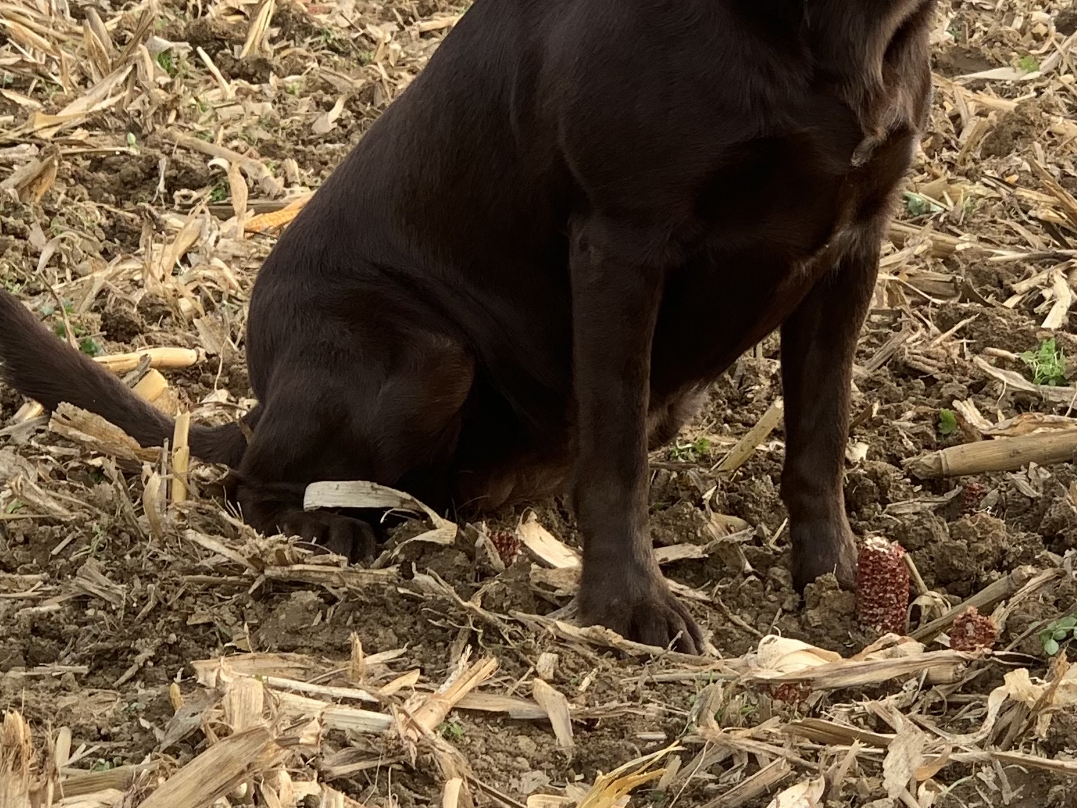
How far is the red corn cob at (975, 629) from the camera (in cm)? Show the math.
Opposite edges: (947, 632), (998, 632)
Actual size ≈ 8.5 cm
Apparent size = 998 − 947 = 51 px
Focal length ≈ 1740 px
Distance = focal length × actual size / apparent size = 1740 × 8.5 / 51 = 290.0 cm
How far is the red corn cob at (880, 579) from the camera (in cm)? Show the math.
Opposite edges: (880, 536), (880, 634)
Actual size ≈ 17.2 cm
Apparent size = 634 − 536 = 98 px
Distance = focal length × actual size / apparent size = 1740 × 17.2 / 98 = 305.4 cm
